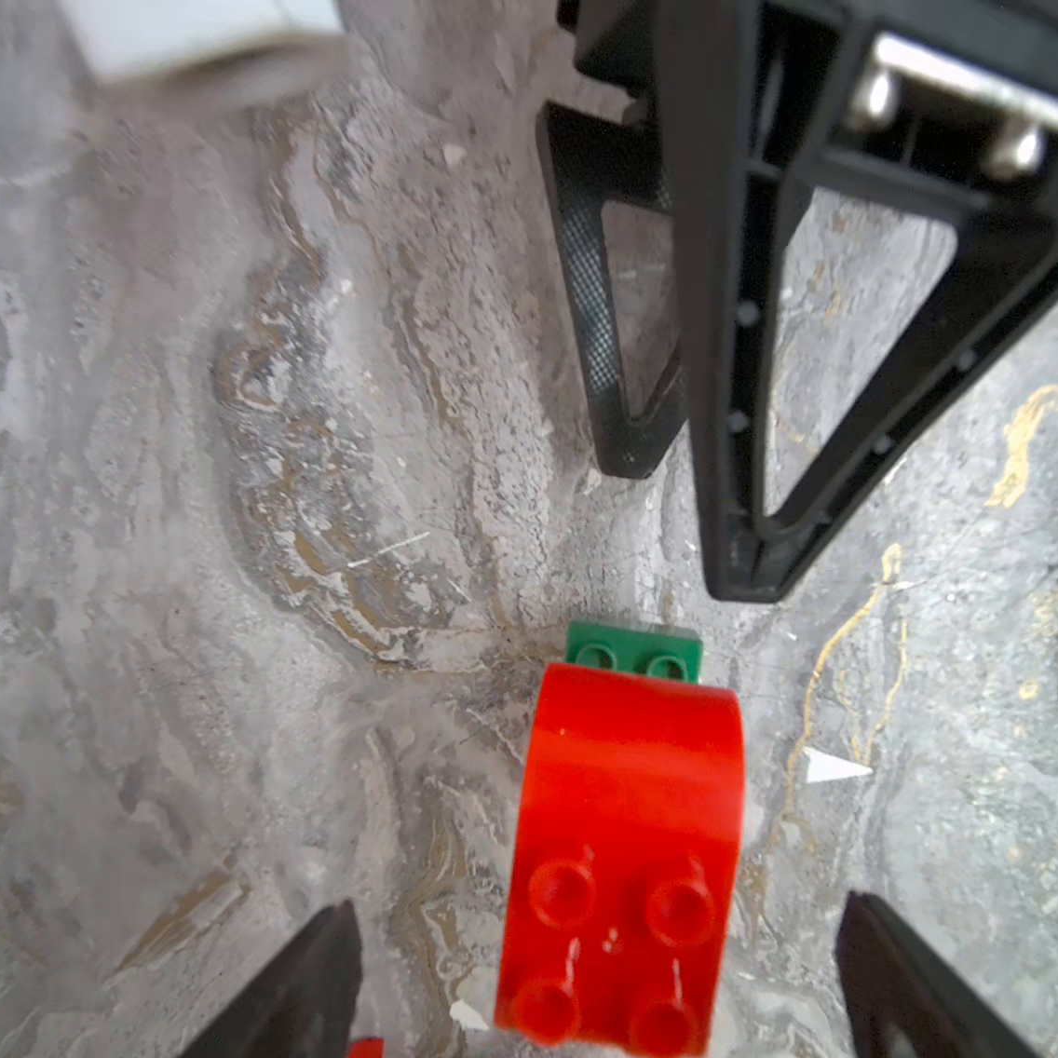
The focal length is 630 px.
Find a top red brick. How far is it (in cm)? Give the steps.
Location: (631, 774)
Edges: (515, 847), (735, 882)
Size in pixels = √((735 − 515)² + (882 − 847)²) = 223 px
Actual size ≈ 3.2 cm
Distance from the camera = focal length × actual size ÷ size in pixels = 630 × 3.2 ÷ 223 = 9.0 cm
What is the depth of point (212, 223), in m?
0.183
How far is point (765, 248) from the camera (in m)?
0.081
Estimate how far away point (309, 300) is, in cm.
18.3
